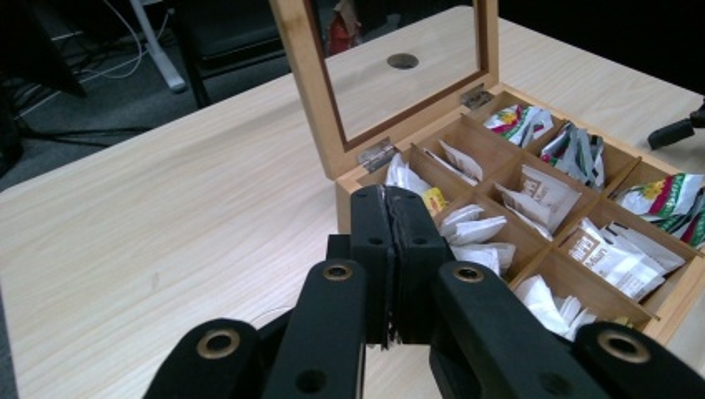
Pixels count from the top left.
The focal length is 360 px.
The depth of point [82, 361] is 28.1 cm.
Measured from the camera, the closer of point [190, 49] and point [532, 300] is point [532, 300].
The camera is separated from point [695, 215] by 27.5 cm.
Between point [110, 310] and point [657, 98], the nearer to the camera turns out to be point [110, 310].
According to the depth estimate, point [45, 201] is 39.0 cm from the camera.
